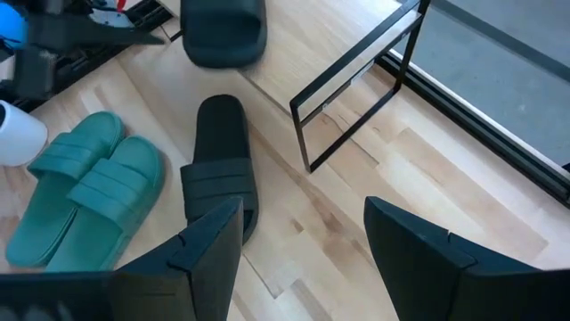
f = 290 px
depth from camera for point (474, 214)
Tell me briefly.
In camera coordinates, point (474, 214) has a depth of 382 mm.
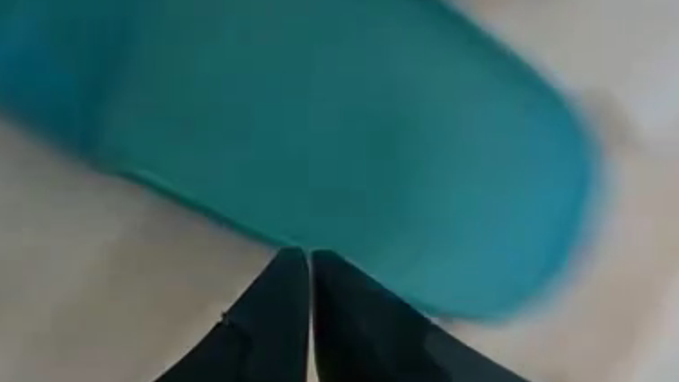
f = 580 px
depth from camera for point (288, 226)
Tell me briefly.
In camera coordinates, point (288, 226) has a depth of 142 mm.
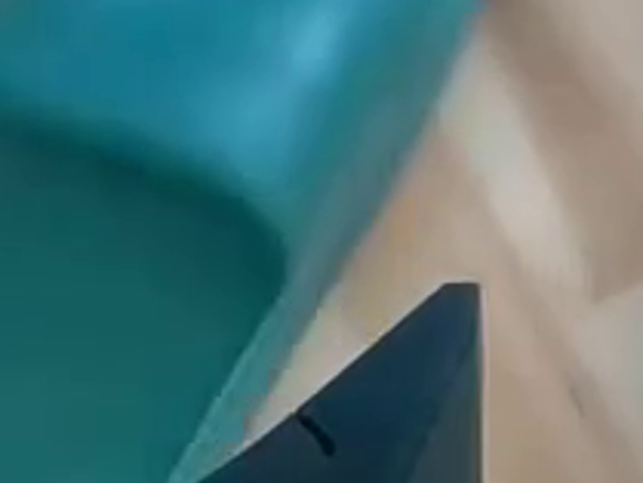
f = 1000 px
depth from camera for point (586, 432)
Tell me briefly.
In camera coordinates, point (586, 432) has a depth of 228 mm.
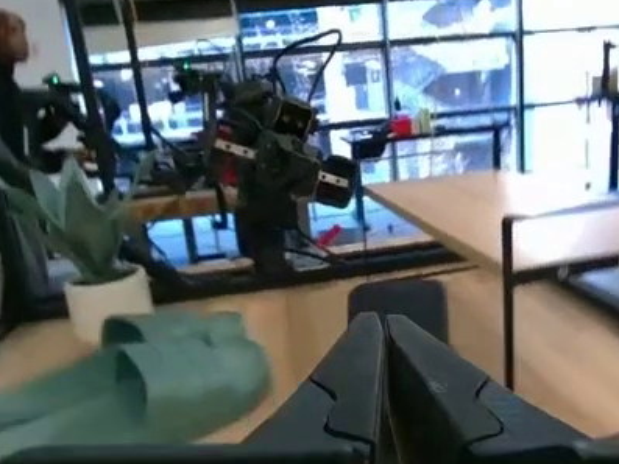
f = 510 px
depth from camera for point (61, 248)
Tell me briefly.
In camera coordinates, point (61, 248) has a depth of 635 mm.
